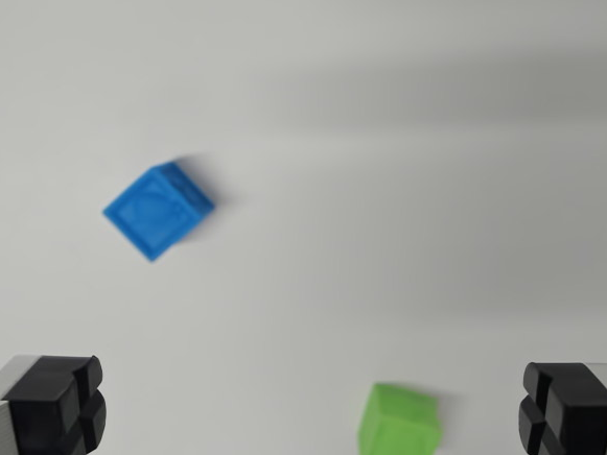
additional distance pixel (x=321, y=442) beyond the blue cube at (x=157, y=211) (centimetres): 8.3
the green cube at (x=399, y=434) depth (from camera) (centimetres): 42.9
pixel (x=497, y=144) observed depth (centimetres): 43.3
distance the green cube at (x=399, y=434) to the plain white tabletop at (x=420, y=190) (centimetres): 20.2
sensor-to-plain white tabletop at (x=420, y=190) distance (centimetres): 44.4
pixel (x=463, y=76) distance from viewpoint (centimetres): 42.5
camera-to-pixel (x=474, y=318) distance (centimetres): 46.3
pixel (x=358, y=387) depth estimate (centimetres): 48.2
